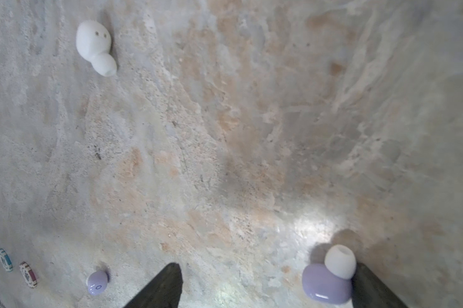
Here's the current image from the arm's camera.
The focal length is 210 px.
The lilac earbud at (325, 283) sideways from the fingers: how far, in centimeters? right 2.9
